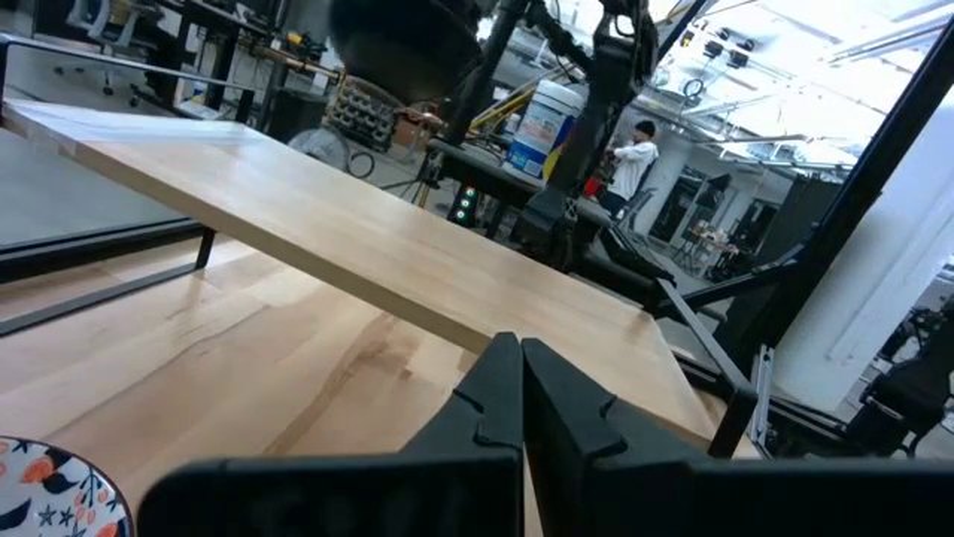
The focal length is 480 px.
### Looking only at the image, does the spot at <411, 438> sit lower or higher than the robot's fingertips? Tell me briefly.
The spot at <411, 438> is lower in the image.

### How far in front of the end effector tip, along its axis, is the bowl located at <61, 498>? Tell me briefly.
Around 67 mm forward.

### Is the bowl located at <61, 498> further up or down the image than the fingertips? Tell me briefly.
The bowl located at <61, 498> is further down in the image.

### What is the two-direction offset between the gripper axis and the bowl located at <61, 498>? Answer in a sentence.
Move the gripper 196 mm left and 110 mm down.

